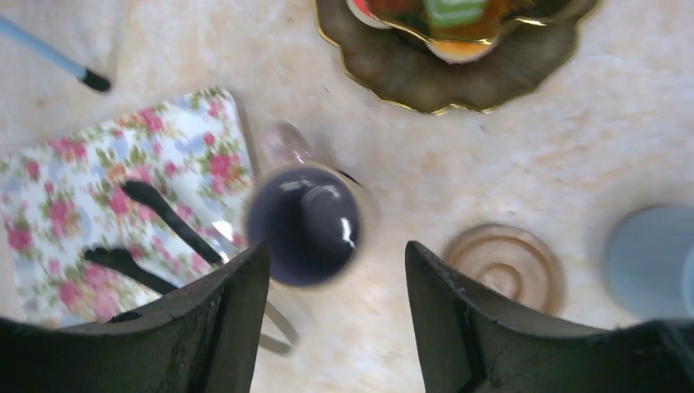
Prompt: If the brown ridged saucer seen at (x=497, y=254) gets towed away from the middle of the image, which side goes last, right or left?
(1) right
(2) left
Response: (2) left

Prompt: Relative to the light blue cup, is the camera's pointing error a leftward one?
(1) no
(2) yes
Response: (2) yes

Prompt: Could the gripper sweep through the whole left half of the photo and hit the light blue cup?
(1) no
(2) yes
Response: (1) no

